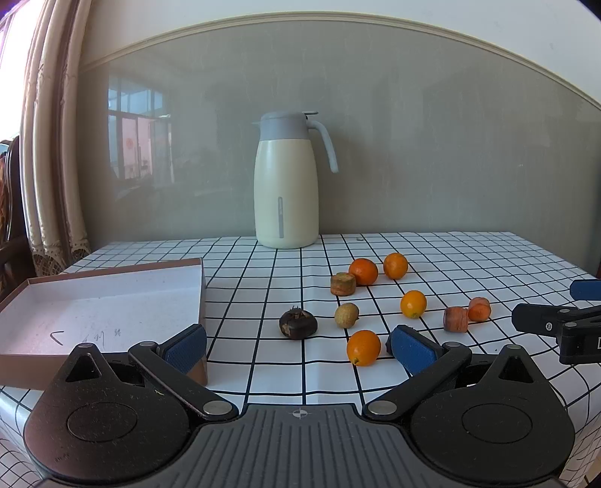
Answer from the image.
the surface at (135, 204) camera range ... 64.5 cm
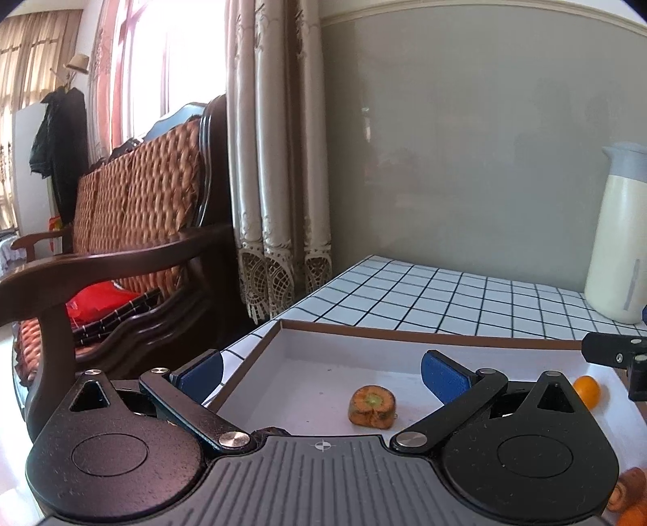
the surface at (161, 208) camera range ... 71.5 cm
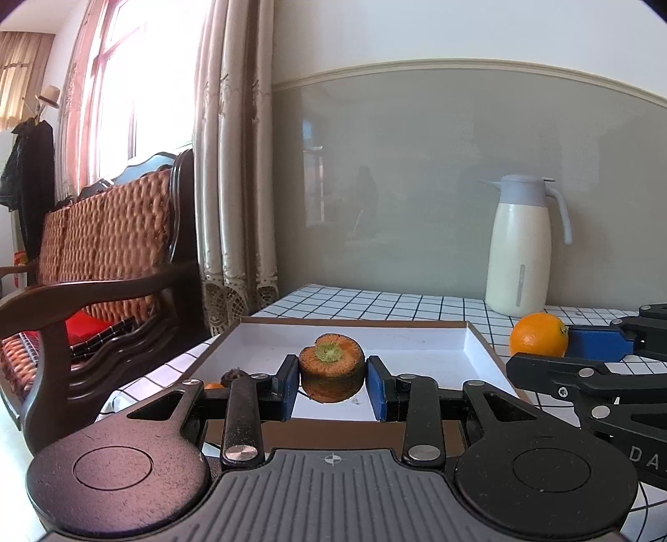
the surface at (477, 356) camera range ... 35.9 cm
